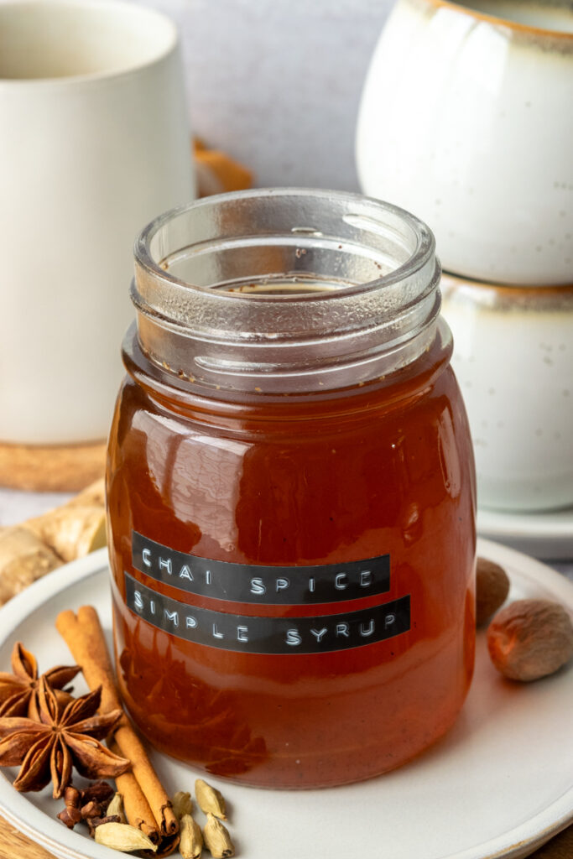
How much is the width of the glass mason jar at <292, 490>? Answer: The estimated width of the glass mason jar at <292, 490> is 75 mm.
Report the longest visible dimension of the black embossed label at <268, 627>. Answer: Along its longest axis, the black embossed label at <268, 627> measures 57 mm.
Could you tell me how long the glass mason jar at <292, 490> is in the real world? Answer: The estimated length of the glass mason jar at <292, 490> is 122 mm.
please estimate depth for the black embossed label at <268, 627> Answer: Looking through the camera, the black embossed label at <268, 627> is about 347 mm away.
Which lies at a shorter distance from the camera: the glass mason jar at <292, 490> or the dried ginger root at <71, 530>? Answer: The nearer to the camera, of the glass mason jar at <292, 490> and the dried ginger root at <71, 530>, is the glass mason jar.
